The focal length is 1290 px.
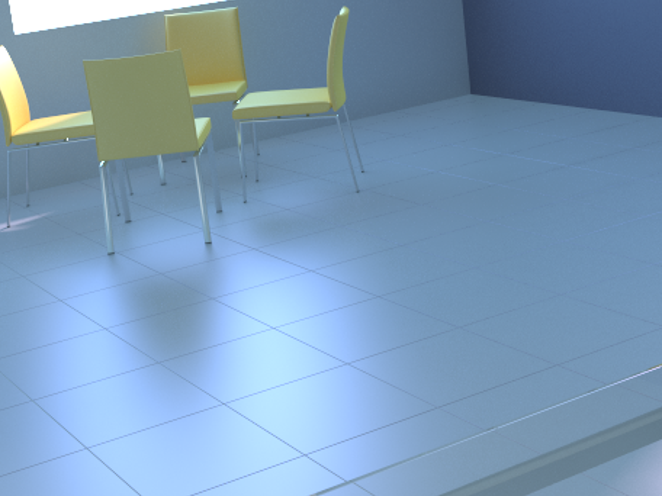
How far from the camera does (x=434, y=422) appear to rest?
289 cm

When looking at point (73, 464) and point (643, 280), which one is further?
point (643, 280)

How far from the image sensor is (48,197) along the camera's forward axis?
5614 mm

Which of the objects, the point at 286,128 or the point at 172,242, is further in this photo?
the point at 286,128

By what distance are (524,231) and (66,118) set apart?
207 cm

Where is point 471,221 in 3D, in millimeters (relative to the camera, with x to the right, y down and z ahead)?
(483, -95, 4473)

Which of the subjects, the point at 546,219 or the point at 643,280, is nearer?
the point at 643,280

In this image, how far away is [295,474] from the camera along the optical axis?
2.71m

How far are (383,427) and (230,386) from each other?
0.50 meters

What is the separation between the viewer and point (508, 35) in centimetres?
657

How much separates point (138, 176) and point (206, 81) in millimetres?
534

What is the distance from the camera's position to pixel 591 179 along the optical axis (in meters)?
4.86

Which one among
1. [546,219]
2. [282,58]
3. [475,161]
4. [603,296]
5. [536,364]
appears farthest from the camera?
[282,58]

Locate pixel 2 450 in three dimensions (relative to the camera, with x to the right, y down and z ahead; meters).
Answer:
(-0.76, 0.47, 3.00)

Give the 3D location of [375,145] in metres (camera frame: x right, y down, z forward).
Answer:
(0.20, -0.47, 5.92)

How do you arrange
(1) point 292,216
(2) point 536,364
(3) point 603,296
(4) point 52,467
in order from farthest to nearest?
(1) point 292,216
(3) point 603,296
(2) point 536,364
(4) point 52,467

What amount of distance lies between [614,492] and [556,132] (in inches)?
182

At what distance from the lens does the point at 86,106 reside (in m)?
5.84

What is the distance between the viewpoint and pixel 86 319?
12.7 feet

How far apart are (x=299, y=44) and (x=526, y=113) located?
117 centimetres

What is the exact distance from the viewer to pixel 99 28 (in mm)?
5807

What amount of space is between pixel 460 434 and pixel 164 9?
3689mm

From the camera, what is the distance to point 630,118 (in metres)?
5.87
